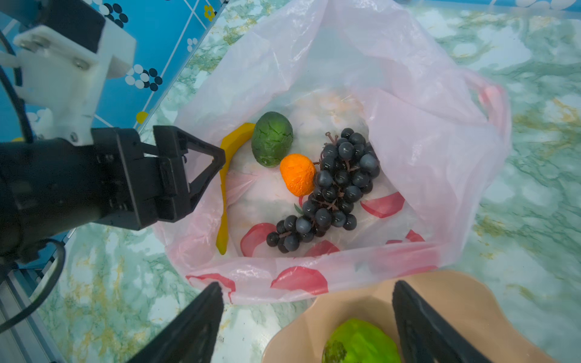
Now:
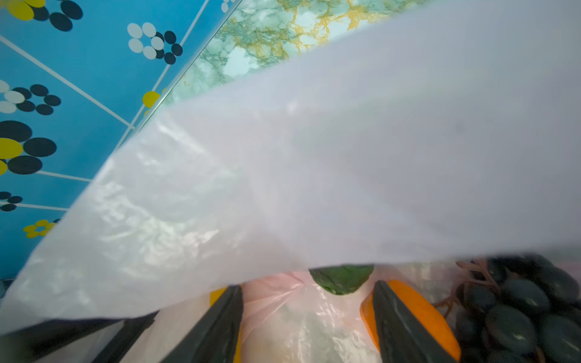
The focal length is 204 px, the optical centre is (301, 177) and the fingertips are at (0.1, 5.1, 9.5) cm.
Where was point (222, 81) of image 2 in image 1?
[193, 93]
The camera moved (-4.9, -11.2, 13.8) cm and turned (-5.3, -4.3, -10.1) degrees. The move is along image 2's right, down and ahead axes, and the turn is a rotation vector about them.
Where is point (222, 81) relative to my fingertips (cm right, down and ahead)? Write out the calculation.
In image 1: (193, 93)
Lens distortion: small
Corrected for the turn = (193, 93) rotated by (5.3, 4.3, 10.1) degrees = (225, 57)
Shift in y = 57 - 81 = -24 px
Pixels from centre = 57 - 177 = -120 px
Depth = (focal length · move down - pixels from centre · move ahead) / shift = (204 · (-11.2) - (-120) · 13.8) / (-24) = (-2284.8 - (-1656)) / (-24) = -628.8 / (-24) = 26.2 cm
Right of the camera ≈ -10.3 cm
Down from the camera ≈ -11.6 cm
Offset = (right, down, depth) - fingertips = (-10.3, -11.6, 26.2) - (0.1, 5.1, 9.5) = (-10.4, -16.7, 16.7) cm
Between the fingers? no
